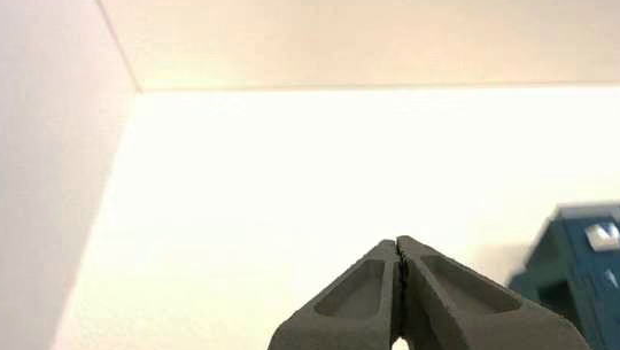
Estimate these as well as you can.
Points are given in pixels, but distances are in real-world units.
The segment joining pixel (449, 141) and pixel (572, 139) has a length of 12.9 centimeters.
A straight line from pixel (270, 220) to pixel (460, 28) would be 27.1 centimeters long.
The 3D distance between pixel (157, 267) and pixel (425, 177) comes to 26.5 centimeters.
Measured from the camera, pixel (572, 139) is 49.2 centimeters away.
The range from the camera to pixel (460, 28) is 48.9 centimeters.
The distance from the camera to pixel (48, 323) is 43.7 centimeters.
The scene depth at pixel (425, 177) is 48.6 centimeters.
